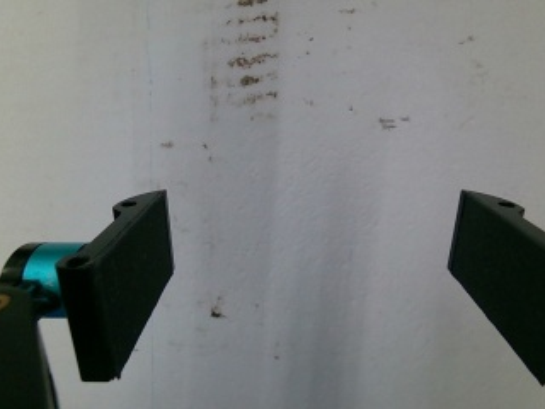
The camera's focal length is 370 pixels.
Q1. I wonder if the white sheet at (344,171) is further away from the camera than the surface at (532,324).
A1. Yes.

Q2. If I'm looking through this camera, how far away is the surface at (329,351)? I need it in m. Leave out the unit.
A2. 0.207

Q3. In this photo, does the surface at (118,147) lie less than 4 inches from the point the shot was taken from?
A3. No.

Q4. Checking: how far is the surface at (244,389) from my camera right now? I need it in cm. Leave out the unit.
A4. 21.7

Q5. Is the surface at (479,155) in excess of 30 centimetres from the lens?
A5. No.

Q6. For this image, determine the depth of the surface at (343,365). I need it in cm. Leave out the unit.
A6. 20.6

